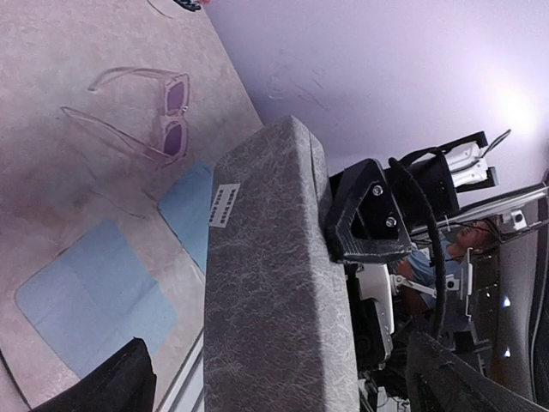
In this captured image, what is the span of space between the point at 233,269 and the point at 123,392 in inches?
3.17

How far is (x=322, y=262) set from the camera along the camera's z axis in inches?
5.04

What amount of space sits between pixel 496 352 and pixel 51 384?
228.39 inches

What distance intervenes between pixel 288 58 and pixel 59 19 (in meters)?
0.543

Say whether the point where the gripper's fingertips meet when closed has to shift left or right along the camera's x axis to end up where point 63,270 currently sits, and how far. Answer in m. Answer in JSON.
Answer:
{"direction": "left", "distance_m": 0.185}

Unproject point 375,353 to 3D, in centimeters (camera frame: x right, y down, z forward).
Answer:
(6.9, 10.2, 18.6)

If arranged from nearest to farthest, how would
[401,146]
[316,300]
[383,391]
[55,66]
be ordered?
1. [316,300]
2. [55,66]
3. [401,146]
4. [383,391]

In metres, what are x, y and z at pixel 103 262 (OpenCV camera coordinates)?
(-0.165, 0.053, 0.255)

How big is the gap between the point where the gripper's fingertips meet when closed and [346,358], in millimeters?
34

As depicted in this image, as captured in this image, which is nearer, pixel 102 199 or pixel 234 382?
pixel 234 382

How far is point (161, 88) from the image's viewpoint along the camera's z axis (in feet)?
1.323

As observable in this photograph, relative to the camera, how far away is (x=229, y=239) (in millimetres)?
156

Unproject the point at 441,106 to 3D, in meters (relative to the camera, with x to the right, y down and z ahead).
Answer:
(0.407, -0.244, 0.640)

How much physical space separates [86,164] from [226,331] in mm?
237

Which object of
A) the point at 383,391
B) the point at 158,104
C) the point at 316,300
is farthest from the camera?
the point at 383,391

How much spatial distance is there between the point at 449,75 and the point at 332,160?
0.382 m

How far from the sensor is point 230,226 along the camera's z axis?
0.524ft

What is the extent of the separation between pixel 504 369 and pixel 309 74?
5643 mm

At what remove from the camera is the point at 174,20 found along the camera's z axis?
478mm

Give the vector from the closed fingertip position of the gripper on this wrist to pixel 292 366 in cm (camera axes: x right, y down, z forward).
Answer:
(0.5, 1.1, 1.1)

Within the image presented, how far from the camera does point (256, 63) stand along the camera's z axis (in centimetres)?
70.9

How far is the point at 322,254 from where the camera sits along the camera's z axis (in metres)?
0.130

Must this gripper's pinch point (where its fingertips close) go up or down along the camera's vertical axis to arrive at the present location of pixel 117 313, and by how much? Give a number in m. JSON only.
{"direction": "down", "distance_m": 0.052}

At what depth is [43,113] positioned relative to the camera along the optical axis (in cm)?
22.4

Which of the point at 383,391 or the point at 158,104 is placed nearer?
the point at 158,104

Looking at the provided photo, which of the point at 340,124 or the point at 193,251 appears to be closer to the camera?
the point at 193,251

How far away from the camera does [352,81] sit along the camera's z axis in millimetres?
674
